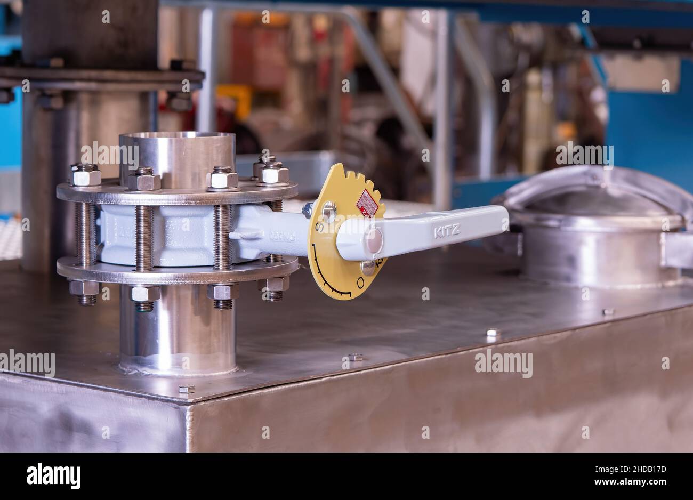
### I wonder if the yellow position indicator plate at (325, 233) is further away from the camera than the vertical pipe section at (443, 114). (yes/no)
no

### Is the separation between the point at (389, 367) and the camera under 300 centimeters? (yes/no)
yes

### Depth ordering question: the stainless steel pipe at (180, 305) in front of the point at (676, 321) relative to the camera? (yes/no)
yes

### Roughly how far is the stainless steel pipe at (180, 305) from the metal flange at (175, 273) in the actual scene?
54 millimeters

